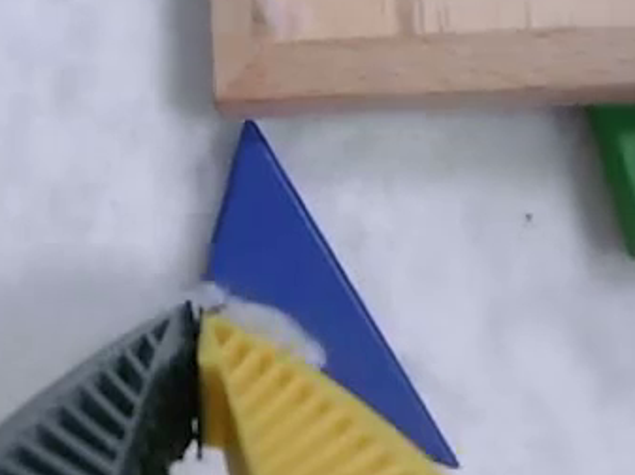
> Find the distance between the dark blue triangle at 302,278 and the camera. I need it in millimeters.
147 mm.
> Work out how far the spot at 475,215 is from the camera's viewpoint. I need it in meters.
0.151 m.
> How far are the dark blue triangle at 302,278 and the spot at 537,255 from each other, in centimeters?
4.0 cm.
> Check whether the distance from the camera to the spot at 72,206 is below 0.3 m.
Yes.
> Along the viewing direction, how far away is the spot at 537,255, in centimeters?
15.0 cm.
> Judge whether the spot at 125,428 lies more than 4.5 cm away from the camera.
Yes.
